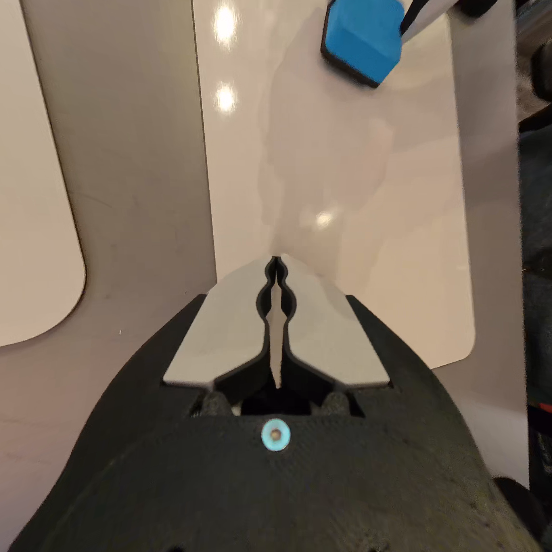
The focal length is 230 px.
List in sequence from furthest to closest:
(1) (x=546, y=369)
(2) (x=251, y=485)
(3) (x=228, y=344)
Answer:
(1) (x=546, y=369), (3) (x=228, y=344), (2) (x=251, y=485)

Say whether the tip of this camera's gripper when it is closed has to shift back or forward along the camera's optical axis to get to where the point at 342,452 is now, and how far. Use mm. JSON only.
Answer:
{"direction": "back", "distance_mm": 97}

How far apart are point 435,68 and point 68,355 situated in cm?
34.4

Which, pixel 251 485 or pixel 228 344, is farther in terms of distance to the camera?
pixel 228 344

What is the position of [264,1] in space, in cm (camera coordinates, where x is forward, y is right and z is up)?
(15.1, -0.8, 17.9)

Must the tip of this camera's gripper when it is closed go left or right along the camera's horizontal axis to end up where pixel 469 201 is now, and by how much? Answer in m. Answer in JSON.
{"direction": "right", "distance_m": 0.181}

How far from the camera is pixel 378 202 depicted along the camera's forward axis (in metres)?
0.180

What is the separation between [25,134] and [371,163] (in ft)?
0.668

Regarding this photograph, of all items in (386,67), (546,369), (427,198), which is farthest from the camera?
(546,369)

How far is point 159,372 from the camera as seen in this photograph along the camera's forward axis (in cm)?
6.5

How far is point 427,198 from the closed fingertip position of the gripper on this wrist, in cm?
15.2

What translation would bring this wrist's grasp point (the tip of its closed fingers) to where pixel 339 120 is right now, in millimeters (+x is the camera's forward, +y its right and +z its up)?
(26, 45, 103)

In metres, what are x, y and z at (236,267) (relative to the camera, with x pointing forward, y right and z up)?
(0.141, -0.024, 0.005)

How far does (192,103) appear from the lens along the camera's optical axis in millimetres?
135

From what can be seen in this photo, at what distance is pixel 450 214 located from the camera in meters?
0.208

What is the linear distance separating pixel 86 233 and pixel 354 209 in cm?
16.5

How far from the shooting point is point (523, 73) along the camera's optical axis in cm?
168.3

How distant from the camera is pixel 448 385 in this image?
0.203 m

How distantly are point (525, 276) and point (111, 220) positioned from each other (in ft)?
1.238

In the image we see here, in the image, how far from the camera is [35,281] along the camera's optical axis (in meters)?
0.106

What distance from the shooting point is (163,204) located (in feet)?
0.420

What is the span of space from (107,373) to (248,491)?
0.111 metres

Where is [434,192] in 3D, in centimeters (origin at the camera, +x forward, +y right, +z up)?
(20.2, 13.8, 7.3)

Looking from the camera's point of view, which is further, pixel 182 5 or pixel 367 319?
pixel 182 5

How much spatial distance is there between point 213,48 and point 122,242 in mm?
128

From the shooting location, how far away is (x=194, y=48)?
0.447 ft

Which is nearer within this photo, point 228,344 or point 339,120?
point 228,344
